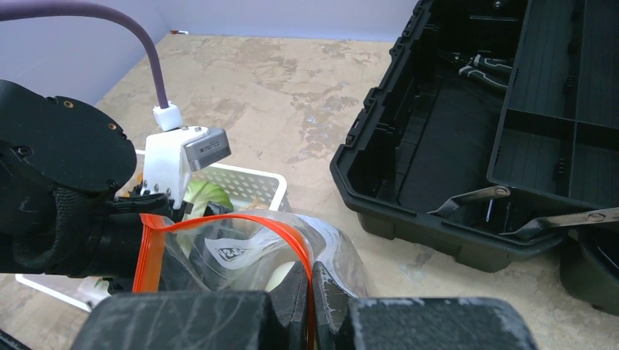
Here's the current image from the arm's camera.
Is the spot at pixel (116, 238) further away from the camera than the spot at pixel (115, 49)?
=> No.
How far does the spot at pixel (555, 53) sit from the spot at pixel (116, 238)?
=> Around 46.5 centimetres.
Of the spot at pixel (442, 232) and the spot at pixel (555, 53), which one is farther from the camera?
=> The spot at pixel (555, 53).
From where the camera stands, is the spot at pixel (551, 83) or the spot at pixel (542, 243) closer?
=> The spot at pixel (542, 243).
